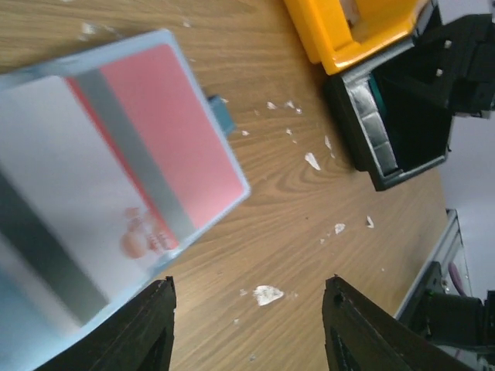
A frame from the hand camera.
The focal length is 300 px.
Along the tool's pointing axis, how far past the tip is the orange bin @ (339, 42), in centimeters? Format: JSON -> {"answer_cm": 18.7}
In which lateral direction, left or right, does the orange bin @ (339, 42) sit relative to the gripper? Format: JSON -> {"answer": "right"}
